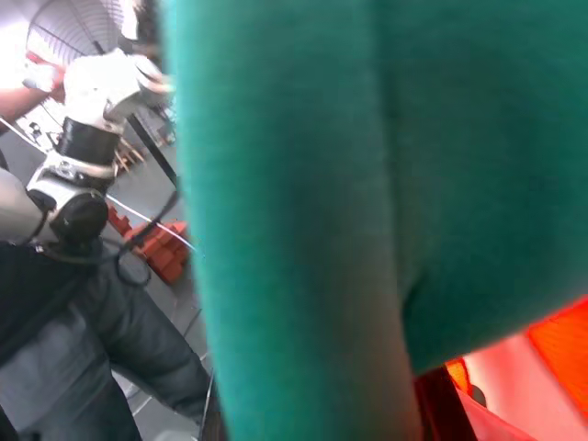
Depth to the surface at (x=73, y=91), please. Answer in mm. 343
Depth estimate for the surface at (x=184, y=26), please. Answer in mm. 57
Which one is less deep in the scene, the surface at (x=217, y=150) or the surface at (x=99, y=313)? surface at (x=217, y=150)
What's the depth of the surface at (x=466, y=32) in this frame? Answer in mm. 60
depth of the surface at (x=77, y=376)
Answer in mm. 617
